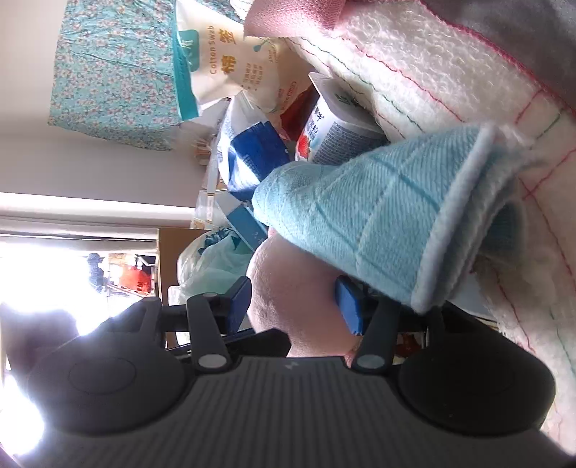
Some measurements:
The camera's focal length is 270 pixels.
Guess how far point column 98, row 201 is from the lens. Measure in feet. ~4.8 feet
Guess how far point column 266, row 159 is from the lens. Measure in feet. ~0.6 feet
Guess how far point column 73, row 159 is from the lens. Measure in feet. ~4.9 feet
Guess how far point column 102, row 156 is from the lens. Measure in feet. ~5.4 feet
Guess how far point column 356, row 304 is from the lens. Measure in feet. ~0.3 feet
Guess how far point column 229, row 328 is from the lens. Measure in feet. ~0.3 feet
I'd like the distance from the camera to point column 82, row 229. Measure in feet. ~4.9 feet
